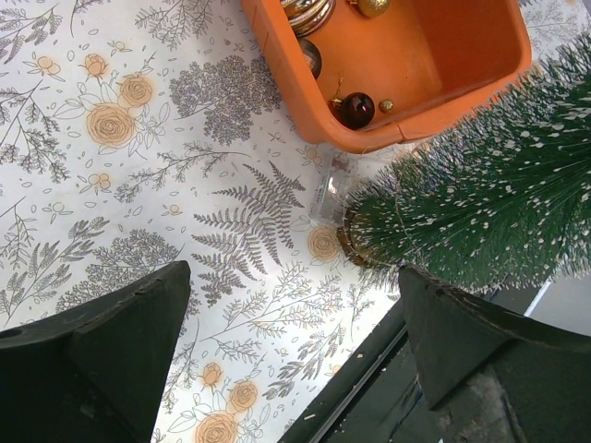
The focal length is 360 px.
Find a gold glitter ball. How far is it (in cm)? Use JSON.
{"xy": [386, 105], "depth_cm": 42.1}
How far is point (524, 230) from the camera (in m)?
0.18
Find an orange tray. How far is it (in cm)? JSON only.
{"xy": [434, 55], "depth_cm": 45.3}
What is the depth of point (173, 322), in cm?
13.0
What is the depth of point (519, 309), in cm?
49.3
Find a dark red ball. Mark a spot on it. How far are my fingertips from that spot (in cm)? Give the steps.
Where the fingertips would meet: pixel (292, 271), depth: about 14.9 cm
Dark red ball: pixel (357, 110), depth: about 37.9 cm
Ahead = object depth - fingertip depth = 37.9 - 14.9 = 23.0 cm
Right of the fingertips: about 6.6 cm
Down from the fingertips: about -14.0 cm
Straight-line distance = sqrt(ahead^2 + right^2 + down^2) = sqrt(23.0^2 + 6.6^2 + (-14.0)^2) = 27.7 cm
